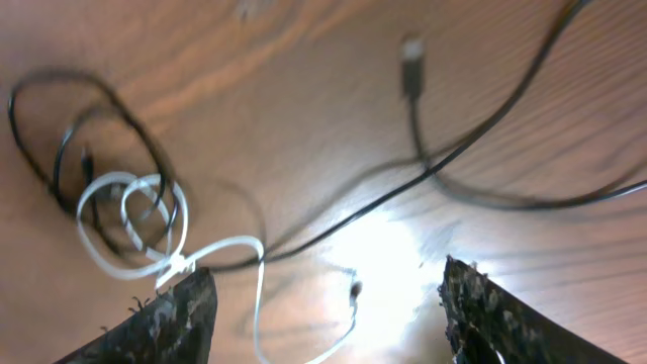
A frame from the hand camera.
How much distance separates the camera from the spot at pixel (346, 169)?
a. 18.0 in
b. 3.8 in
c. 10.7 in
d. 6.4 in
c
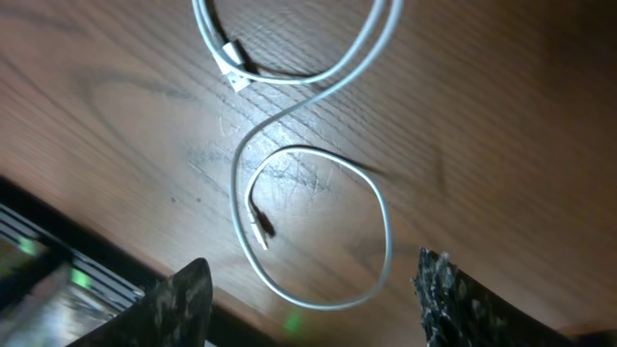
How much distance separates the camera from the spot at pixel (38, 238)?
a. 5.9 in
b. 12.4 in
b
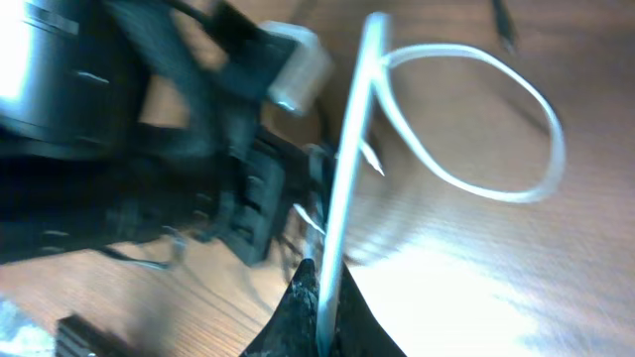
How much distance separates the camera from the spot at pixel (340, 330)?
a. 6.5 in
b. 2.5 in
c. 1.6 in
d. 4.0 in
b
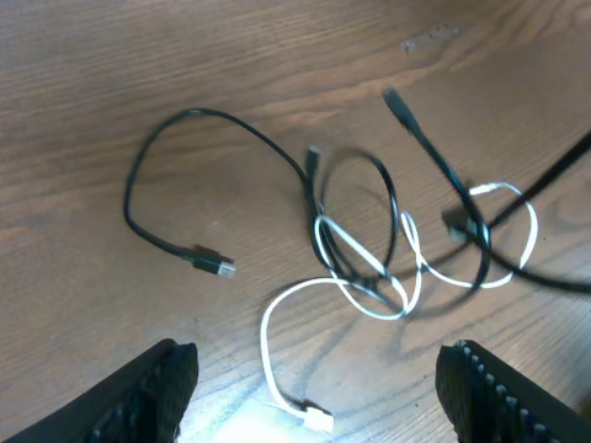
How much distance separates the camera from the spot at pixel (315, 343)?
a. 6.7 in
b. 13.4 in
b
